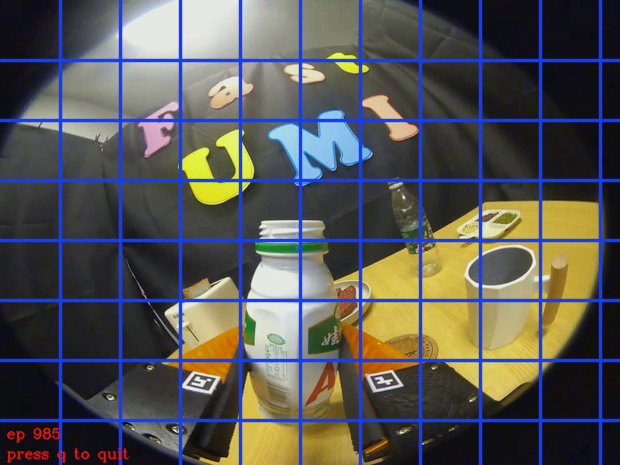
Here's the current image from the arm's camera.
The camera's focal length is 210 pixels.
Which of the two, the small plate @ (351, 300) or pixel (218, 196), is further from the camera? Pixel (218, 196).
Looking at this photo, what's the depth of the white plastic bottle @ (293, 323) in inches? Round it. 4 inches.
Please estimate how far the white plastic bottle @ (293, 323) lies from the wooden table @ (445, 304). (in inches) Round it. 10 inches.
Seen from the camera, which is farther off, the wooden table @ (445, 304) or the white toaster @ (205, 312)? The white toaster.
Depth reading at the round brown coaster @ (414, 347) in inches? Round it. 7 inches.
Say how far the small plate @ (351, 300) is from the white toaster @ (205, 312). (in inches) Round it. 11 inches.
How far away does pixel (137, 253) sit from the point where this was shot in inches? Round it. 27 inches.
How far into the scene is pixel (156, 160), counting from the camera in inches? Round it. 28 inches.
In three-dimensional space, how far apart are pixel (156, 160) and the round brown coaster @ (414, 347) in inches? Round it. 42 inches.
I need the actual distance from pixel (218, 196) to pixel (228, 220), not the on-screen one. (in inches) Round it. 5 inches.
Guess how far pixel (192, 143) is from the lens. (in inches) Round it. 28 inches.
